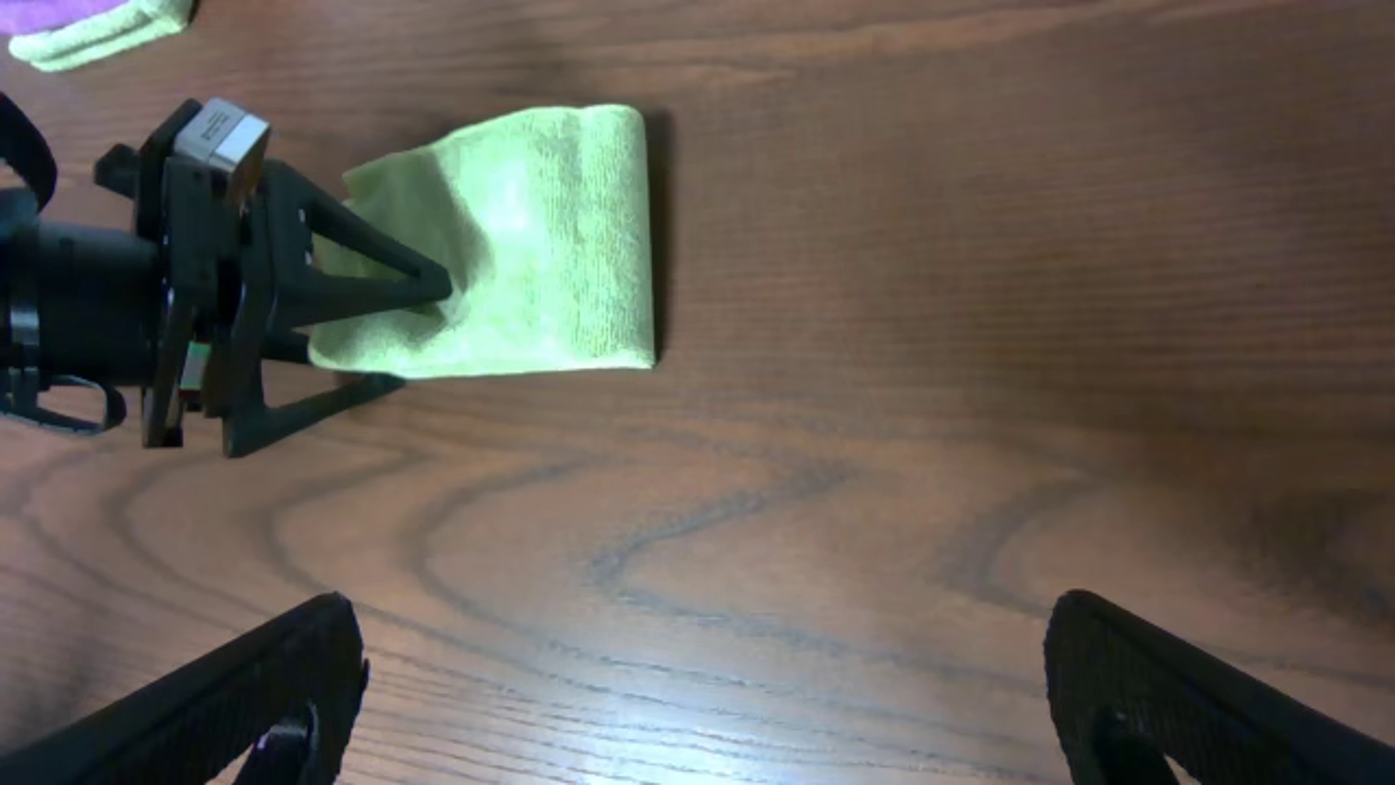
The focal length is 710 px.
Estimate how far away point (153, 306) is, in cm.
23.8
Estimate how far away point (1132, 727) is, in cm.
7.5
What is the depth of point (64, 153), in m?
0.496
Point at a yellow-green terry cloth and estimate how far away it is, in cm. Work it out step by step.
Location: (515, 199)
Edge pixels: (472, 126), (484, 372)
Span in the image = sqrt((484 - 472)**2 + (372 - 126)**2) = 246 px
Real span ~ 10.7 cm
Distance = focal length * real span / span in the image = 710 * 10.7 / 246 = 30.9 cm
